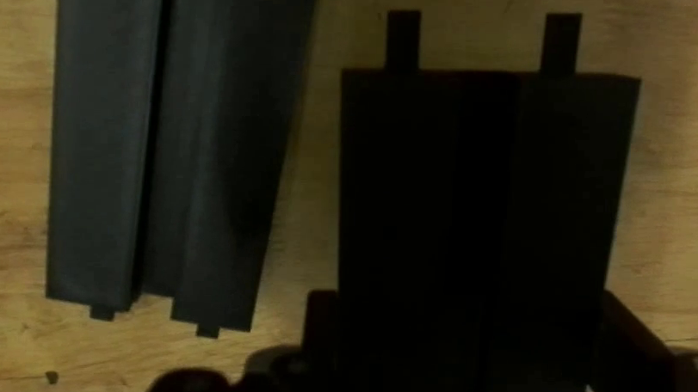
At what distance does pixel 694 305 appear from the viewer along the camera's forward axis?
0.253 metres

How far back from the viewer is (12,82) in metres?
0.211

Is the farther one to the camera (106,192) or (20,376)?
(20,376)

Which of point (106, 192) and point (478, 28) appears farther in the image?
point (478, 28)

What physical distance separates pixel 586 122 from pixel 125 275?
14.0cm

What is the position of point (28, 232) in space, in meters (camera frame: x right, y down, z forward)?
(-0.117, 0.013, 0.229)

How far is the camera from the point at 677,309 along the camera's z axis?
0.253 metres

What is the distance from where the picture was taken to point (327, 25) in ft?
0.686

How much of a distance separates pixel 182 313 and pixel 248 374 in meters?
0.084

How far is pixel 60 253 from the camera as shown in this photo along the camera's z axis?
0.628 feet

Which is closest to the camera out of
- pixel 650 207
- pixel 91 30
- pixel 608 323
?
pixel 608 323

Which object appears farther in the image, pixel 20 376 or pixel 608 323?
pixel 20 376

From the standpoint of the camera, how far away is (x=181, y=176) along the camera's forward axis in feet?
0.630

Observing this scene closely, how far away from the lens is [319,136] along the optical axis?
0.222 metres

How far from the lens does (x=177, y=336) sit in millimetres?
248

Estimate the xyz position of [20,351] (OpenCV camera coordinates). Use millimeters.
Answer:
(-131, 62, 246)

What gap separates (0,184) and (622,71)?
0.720ft

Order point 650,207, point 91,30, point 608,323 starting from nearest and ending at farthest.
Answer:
point 608,323
point 91,30
point 650,207

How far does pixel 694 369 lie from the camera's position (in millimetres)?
121

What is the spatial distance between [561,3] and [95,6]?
142 millimetres

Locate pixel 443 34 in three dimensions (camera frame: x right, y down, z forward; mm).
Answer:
(31, -53, 212)

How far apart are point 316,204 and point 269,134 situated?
48 millimetres
